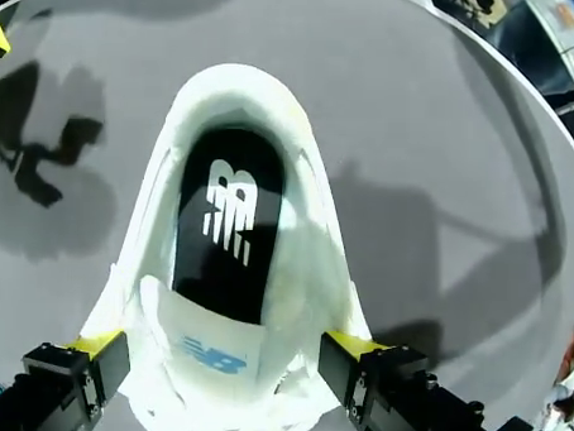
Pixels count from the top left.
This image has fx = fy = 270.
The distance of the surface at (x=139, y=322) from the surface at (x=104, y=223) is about 4.7 inches.
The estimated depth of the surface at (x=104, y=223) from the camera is 7.0 inches.
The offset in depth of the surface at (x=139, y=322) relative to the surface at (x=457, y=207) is -5.1 inches.
